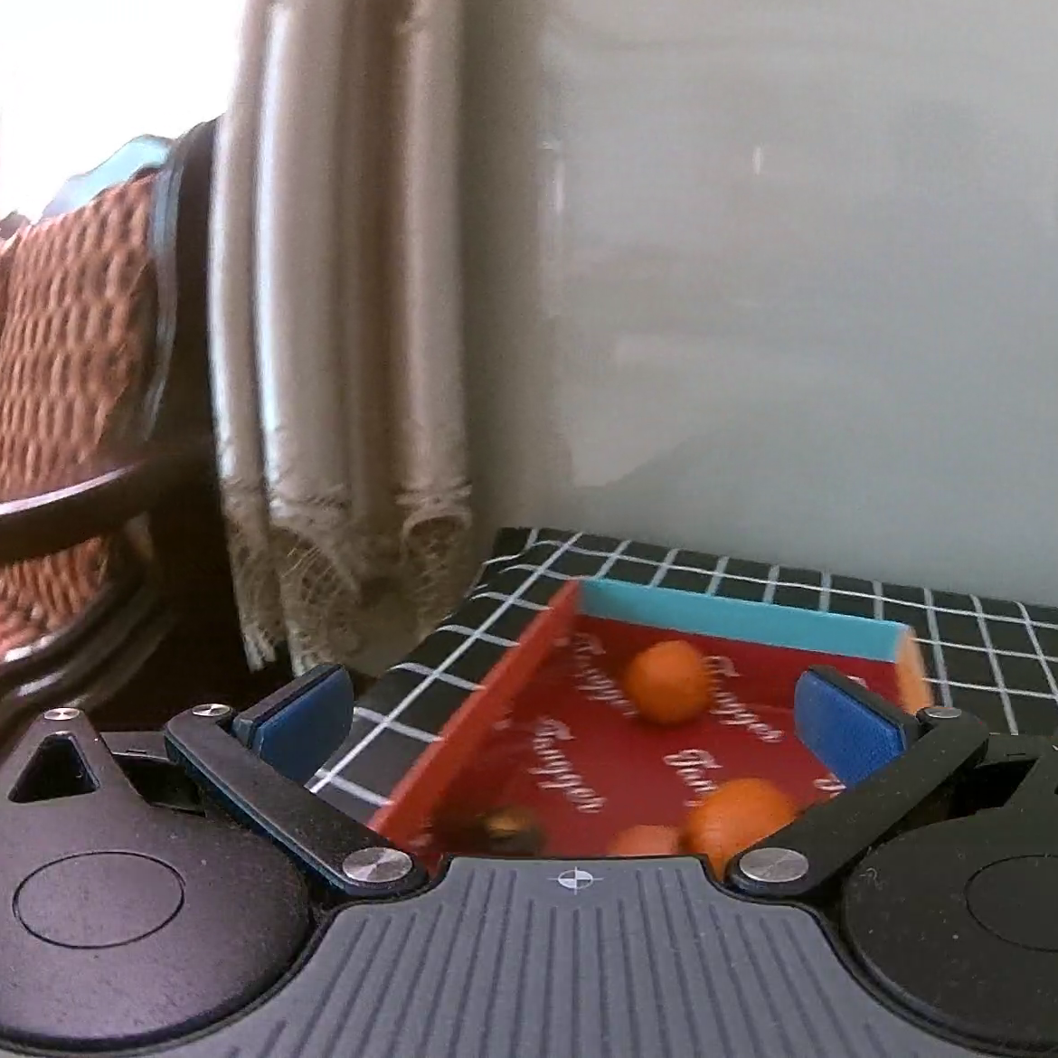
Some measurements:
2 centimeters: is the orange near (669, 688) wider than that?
Yes.

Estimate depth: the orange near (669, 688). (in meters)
Roughly 0.296 meters.

